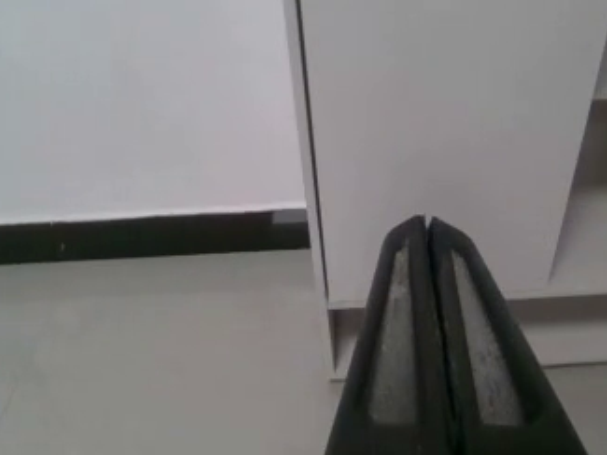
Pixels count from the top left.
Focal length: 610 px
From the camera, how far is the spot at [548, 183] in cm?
54.5
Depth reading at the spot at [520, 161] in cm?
53.0
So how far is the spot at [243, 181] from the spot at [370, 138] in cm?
36.3
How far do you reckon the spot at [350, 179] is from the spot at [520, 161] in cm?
15.3
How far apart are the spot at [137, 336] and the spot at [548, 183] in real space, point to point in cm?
54.6
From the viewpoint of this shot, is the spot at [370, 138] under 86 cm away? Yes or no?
Yes.
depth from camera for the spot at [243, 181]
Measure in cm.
85.3
